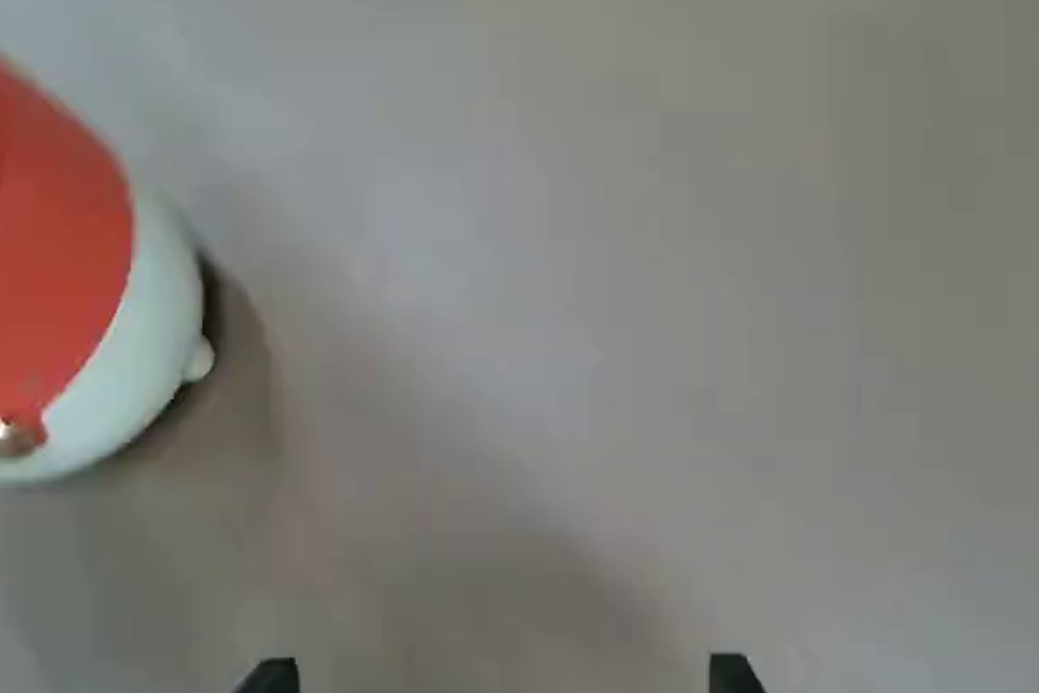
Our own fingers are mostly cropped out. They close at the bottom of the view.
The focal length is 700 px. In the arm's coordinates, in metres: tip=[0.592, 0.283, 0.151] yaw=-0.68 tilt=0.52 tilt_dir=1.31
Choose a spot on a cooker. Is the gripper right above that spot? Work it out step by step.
Cooker: pixel (47, 287)
Going straight down, the gripper lands at: (610, 663)
Gap right in the picture ≈ -0.206 m
Gap up in the picture ≈ 0.143 m
Picture right, in the arm's axes = (cos(yaw), sin(yaw)) = (cos(-0.68), sin(-0.68)) = (0.778, -0.629)
Picture up, in the arm's axes = (-sin(yaw), cos(yaw)) = (0.629, 0.778)
Move = gap right * picture right + gap up * picture up = -0.206 * (0.778, -0.629) + 0.143 * (0.629, 0.778) = (-0.070, 0.241) m
New position = tip + move = (0.592, 0.283) + (-0.070, 0.241) = (0.522, 0.524) m
Distance to move = sqrt((-0.070)^2 + 0.241^2) = 0.251 m
Lined up (within 0.02 m)? 0.251 >= 0.02, so no
